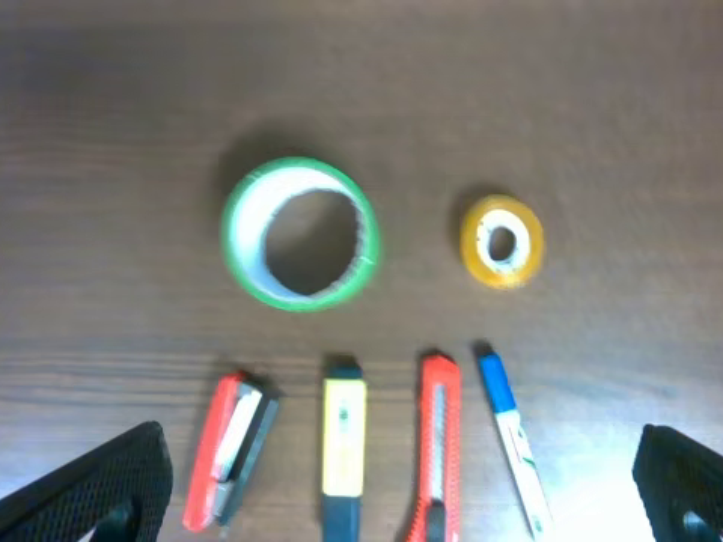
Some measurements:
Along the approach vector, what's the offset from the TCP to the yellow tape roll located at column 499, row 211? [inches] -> 9.1 inches
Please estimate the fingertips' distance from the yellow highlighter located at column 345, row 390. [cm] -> 23.2 centimeters
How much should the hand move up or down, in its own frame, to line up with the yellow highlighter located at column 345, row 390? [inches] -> Down 5.2 inches
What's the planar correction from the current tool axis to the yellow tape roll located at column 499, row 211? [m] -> Right 0.058 meters, down 0.026 meters
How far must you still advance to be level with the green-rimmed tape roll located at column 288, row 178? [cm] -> 22.5 centimeters
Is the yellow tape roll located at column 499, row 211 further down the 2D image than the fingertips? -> No
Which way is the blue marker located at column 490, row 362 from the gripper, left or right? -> Right
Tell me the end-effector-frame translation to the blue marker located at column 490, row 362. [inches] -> Right 2.1 inches, down 4.6 inches, forward 7.7 inches
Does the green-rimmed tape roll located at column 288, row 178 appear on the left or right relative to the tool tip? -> Left
